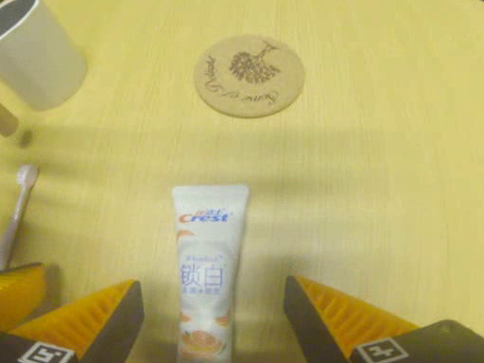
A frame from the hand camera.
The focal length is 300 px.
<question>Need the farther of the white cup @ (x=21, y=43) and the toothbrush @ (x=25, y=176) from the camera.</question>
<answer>the toothbrush</answer>
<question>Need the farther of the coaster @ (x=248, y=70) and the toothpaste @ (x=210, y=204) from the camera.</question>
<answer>the coaster</answer>
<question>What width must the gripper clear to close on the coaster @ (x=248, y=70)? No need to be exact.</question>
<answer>9 centimetres</answer>
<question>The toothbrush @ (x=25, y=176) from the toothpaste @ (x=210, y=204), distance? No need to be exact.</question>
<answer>15 centimetres</answer>
